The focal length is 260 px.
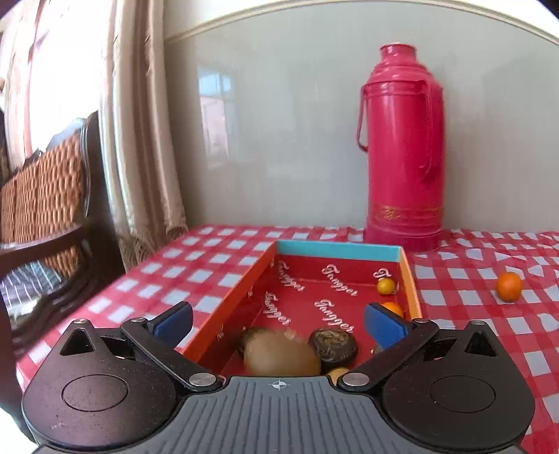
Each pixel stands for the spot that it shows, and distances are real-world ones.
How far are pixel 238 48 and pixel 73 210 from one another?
2.118 feet

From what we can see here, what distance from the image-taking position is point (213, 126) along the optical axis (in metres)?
0.585

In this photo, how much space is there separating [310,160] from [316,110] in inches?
4.49

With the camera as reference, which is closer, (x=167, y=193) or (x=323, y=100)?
(x=323, y=100)

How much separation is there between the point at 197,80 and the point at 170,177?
10.34 inches

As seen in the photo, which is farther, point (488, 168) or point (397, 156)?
point (488, 168)

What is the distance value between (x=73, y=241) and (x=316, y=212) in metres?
0.621

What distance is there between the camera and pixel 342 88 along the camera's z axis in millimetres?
468

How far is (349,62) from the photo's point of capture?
441 mm

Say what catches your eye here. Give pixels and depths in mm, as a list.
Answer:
- tall pink plastic thermos [402,150]: 349 mm
- dark wrinkled round fruit [334,344]: 203 mm
- small yellow-orange citrus [386,285]: 293 mm
- brown kiwi-like fruit [281,354]: 178 mm

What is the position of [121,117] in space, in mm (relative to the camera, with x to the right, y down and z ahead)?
(-371, -292, 480)

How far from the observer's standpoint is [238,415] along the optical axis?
0.156 ft

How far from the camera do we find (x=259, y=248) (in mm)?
473

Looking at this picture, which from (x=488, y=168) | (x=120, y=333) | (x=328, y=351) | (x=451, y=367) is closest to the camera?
(x=451, y=367)

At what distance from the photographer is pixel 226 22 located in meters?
0.470

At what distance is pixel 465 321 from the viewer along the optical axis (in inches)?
9.01

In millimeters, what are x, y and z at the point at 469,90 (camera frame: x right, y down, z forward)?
(408, -322, 374)

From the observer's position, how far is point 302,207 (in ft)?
1.931
